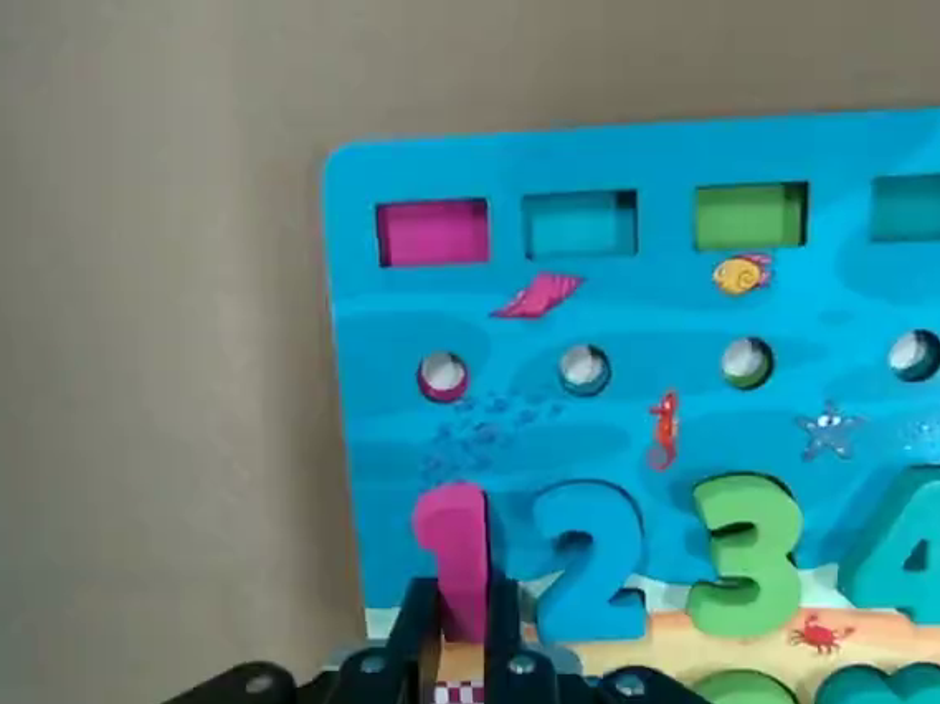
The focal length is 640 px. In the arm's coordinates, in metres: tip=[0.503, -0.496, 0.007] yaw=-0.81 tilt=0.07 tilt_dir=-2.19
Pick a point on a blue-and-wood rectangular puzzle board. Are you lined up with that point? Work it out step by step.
Blue-and-wood rectangular puzzle board: at (712, 351)
Going straight down, the gripper lands at: (466, 613)
Gap right in the picture ≈ 0.056 m
Gap up in the picture ≈ 0.064 m
Picture right, in the arm's axes = (cos(yaw), sin(yaw)) = (cos(-0.81), sin(-0.81)) = (0.689, -0.724)
Picture up, in the arm's axes = (-sin(yaw), cos(yaw)) = (0.724, 0.689)
Move = gap right × picture right + gap up × picture up = 0.056 × (0.689, -0.724) + 0.064 × (0.724, 0.689) = (0.085, 0.004) m
Goal = tip + move = (0.503, -0.496) + (0.085, 0.004) = (0.588, -0.492) m
Length of the move = √(0.085² + 0.004²) = 0.085 m
Lined up (within 0.02 m)? 0.085 ≥ 0.02, so no
